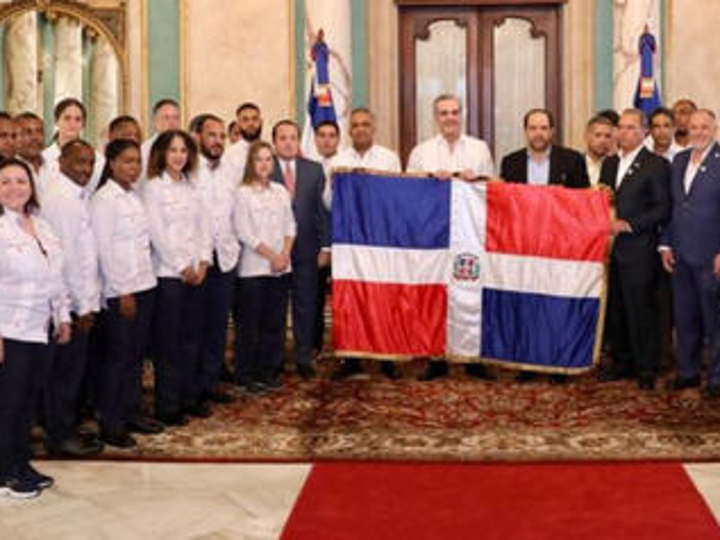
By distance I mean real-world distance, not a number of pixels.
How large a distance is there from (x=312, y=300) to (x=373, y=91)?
5135 millimetres

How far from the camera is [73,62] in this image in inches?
623

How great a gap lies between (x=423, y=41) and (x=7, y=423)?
815 cm

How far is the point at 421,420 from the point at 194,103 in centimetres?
661

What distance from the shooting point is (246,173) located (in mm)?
6704

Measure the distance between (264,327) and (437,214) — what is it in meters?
1.13

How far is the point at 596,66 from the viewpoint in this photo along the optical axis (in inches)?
468

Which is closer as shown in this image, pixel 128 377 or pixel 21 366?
pixel 21 366

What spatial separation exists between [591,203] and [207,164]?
2.04 metres

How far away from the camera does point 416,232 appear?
7.25 metres

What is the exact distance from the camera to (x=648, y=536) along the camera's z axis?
4228 millimetres

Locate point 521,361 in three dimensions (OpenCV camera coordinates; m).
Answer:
(0.88, 0.50, 7.17)

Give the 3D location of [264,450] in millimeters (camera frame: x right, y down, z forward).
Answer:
(-401, 764, 5630)

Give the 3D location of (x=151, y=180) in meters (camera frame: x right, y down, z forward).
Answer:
(-0.92, -0.40, 5.90)

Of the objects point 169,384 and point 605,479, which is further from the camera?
point 169,384

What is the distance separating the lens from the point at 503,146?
40.7 feet

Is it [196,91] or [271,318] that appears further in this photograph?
[196,91]

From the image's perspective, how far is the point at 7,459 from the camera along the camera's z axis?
4883 millimetres

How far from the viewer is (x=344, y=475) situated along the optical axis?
5147 mm

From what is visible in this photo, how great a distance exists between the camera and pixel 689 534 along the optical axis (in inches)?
167

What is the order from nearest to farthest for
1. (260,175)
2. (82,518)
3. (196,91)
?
(82,518) < (260,175) < (196,91)

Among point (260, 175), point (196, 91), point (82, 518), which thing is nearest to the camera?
point (82, 518)

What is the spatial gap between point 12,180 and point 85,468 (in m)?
1.32
